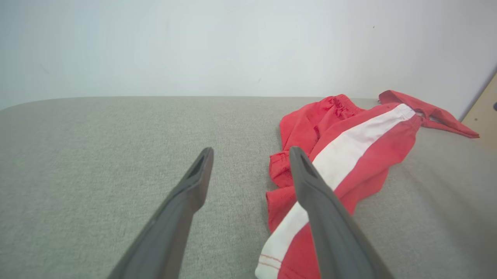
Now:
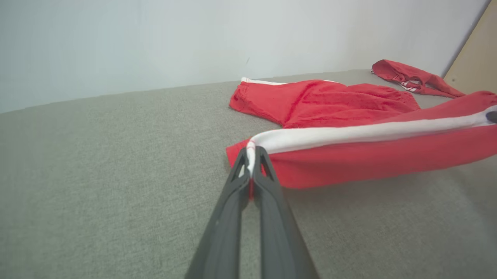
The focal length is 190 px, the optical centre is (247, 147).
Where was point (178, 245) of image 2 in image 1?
[140, 222]
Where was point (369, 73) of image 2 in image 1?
[375, 102]
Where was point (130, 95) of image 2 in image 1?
[143, 97]
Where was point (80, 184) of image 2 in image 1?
[78, 161]
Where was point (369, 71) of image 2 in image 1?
[376, 101]
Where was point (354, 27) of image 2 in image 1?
[367, 58]
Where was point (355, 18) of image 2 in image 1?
[368, 49]
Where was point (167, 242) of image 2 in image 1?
[132, 218]
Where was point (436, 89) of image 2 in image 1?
[442, 123]
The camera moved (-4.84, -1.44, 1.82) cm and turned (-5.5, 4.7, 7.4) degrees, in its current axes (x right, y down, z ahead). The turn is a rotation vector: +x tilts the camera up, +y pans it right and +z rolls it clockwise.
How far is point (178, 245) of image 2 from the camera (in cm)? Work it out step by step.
In image 1: (140, 222)
Lens distortion: small
Corrected for the turn = (140, 222) rotated by (5.5, -4.7, -7.4) degrees = (133, 219)
Shift in x = 133 - 178 = -45 px
Pixels from centre = 133 - 247 = -114 px
Depth = (focal length * move right - pixels from centre * move ahead) / shift = (190 * (-4.84) - (-114) * 1.82) / (-45) = (-919.6 - (-207.48)) / (-45) = -712.12 / (-45) = 15.8 cm
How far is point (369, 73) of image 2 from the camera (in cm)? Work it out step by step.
In image 1: (375, 102)
Lens distortion: small
Corrected for the turn = (375, 102) rotated by (5.5, -4.7, -7.4) degrees = (349, 70)
Shift in x = 349 - 369 = -20 px
Pixels from centre = 349 - 247 = 102 px
Depth = (focal length * move right - pixels from centre * move ahead) / shift = (190 * (-4.84) - 102 * 1.82) / (-20) = (-919.6 - 185.64) / (-20) = -1105.24 / (-20) = 55.3 cm
